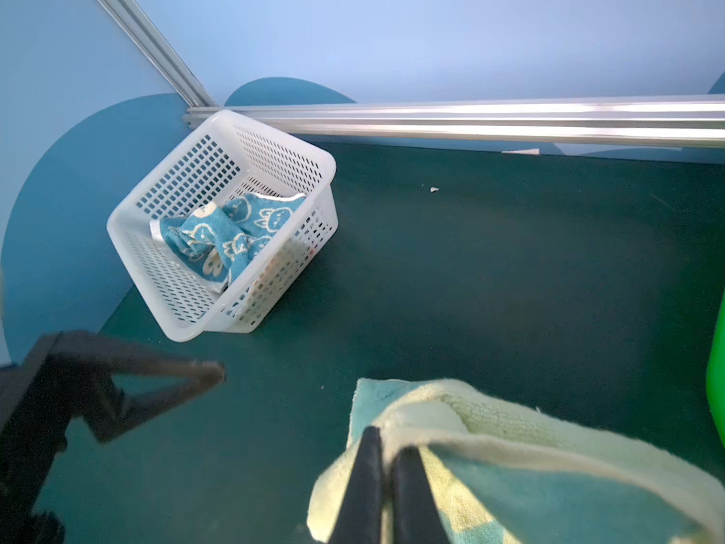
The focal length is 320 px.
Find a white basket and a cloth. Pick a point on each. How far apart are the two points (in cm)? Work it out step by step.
White basket: pixel (235, 157), depth ≈ 58.2 cm
Cloth: pixel (213, 241), depth ≈ 47.4 cm
Difference across the image ≈ 14.8 cm
Depth difference = 58.2 − 47.4 = 10.8 cm
Distance = √(difference across the image² + depth difference²) = √(14.8² + 10.8²) = 18.3 cm
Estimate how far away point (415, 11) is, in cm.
36.1
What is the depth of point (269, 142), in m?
0.489
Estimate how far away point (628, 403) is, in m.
0.264
